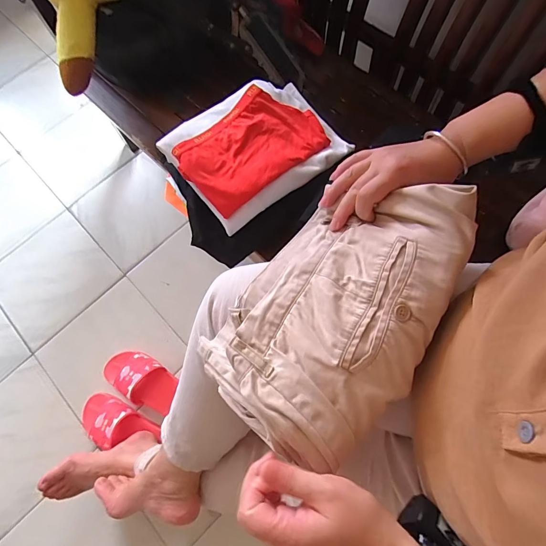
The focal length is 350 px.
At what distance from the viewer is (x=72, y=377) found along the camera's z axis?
0.874m

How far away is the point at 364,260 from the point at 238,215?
0.784 ft

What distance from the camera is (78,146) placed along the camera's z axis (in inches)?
43.66

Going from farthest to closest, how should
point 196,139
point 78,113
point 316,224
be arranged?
point 78,113, point 196,139, point 316,224

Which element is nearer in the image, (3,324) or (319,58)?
(319,58)

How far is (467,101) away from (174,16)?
0.624 m

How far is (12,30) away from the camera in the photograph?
1334 mm

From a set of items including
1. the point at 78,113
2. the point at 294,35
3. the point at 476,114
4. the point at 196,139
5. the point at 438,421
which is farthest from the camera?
the point at 78,113

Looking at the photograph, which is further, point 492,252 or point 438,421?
point 492,252

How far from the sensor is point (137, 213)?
1.040 m

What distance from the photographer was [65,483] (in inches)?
27.18

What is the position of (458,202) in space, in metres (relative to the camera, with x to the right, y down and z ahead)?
(0.171, -0.065, 0.325)

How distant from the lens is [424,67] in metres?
0.787

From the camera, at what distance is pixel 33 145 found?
44.93 inches

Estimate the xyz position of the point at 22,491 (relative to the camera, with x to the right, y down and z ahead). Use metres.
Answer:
(-0.565, 0.493, 0.793)

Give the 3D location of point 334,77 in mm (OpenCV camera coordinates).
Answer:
(138, -439, 790)

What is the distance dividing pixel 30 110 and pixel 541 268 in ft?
4.883

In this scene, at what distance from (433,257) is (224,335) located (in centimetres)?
24.3

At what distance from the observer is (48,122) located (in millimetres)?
1173

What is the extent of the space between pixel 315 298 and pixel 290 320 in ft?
0.110

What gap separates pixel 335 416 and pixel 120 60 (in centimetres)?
74.1

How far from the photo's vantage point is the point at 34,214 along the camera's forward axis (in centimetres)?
104.1

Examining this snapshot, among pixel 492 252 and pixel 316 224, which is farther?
pixel 492 252
